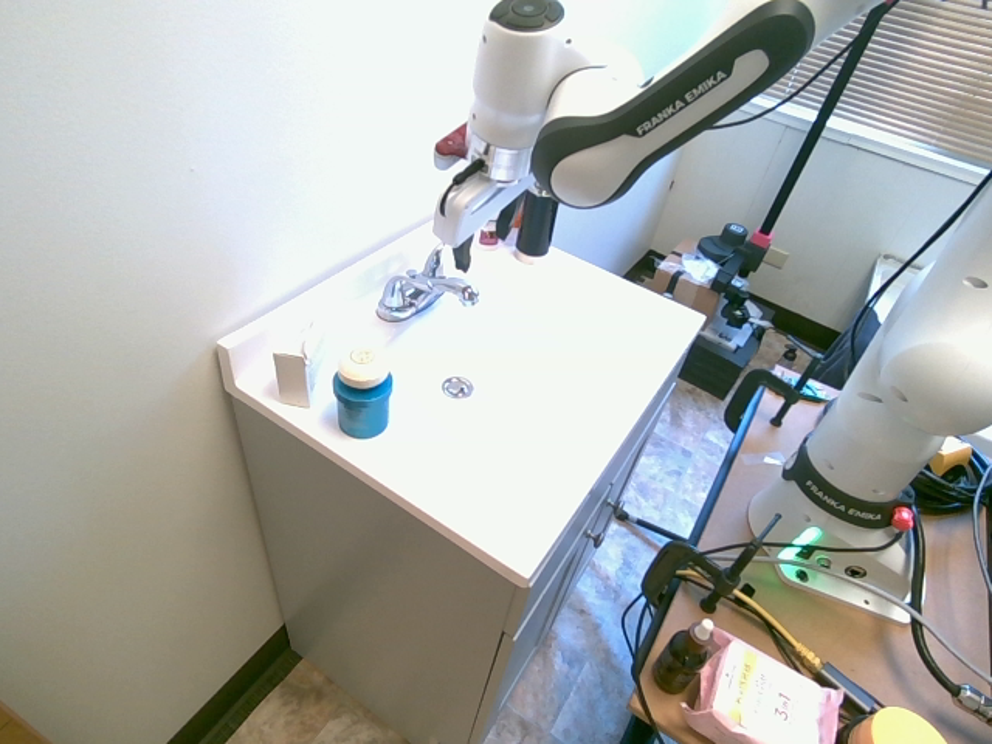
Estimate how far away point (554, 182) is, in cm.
58.5
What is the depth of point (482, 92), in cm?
62.3
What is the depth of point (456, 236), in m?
0.723
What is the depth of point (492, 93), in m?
0.615
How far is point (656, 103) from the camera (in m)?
0.518
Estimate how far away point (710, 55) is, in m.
0.487
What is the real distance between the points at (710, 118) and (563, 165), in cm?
13.1
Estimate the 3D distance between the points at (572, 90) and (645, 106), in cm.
9.9
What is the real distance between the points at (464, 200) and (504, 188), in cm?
8.5
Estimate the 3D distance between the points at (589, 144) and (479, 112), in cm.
15.8
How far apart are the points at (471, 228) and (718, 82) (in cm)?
32.9
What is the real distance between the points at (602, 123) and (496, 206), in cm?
24.0
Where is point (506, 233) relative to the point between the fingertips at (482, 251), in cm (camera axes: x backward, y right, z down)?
-0.4, 3.3, -2.7
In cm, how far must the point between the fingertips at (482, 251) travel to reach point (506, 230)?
4.5
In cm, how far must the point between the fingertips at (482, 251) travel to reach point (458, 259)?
5.6
